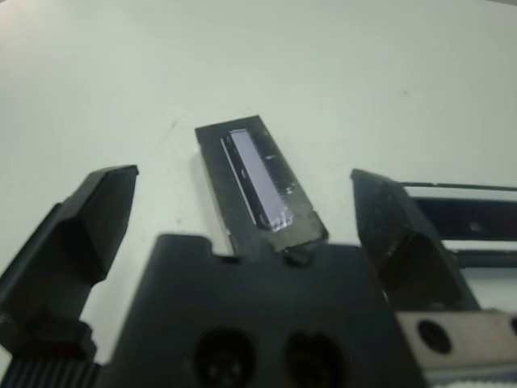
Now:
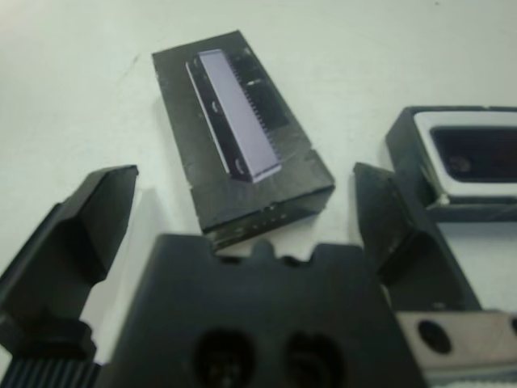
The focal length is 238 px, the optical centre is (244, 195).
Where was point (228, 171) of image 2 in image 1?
[255, 223]
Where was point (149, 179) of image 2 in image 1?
[189, 225]
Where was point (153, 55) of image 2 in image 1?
[196, 130]
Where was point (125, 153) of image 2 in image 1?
[167, 201]
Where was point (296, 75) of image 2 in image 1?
[300, 149]
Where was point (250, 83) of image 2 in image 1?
[268, 157]
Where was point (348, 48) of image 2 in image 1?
[339, 131]
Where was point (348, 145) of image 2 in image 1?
[339, 207]
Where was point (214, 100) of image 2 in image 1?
[243, 168]
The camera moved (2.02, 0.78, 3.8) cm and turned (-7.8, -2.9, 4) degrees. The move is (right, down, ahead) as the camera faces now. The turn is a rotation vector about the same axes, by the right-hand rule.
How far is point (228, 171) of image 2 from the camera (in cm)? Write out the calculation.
Match in image 1: (255, 223)
Lens distortion: small
With the camera's turn undone = (255, 223) rotated by (7.8, 2.9, -4) degrees = (268, 189)
Shift in x = 268 - 228 = 40 px
Pixels from centre = 268 - 244 = 24 px
Depth = (focal length * move right - pixels from centre * move ahead) / shift = (238 * 2.02 - 24 * 3.8) / 40 = (480.76 - 91.2) / 40 = 389.56 / 40 = 9.7 cm
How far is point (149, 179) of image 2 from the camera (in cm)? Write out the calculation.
Match in image 1: (189, 225)
Lens distortion: small
With the camera's turn undone = (189, 225) rotated by (7.8, 2.9, -4) degrees = (203, 196)
Shift in x = 203 - 149 = 54 px
Pixels from centre = 203 - 244 = -41 px
Depth = (focal length * move right - pixels from centre * move ahead) / shift = (238 * 2.02 - (-41) * 3.8) / 54 = (480.76 - (-155.8)) / 54 = 636.56 / 54 = 11.8 cm
